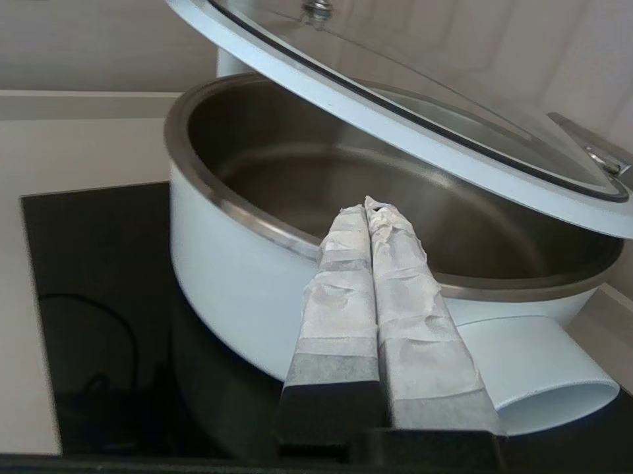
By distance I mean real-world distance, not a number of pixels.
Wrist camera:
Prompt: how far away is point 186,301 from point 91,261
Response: Approx. 3.2 inches.

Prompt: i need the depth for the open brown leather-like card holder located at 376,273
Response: Open brown leather-like card holder not found.

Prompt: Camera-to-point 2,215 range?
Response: Approx. 13.5 inches.

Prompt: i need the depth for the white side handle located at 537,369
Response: Approx. 7.0 inches.

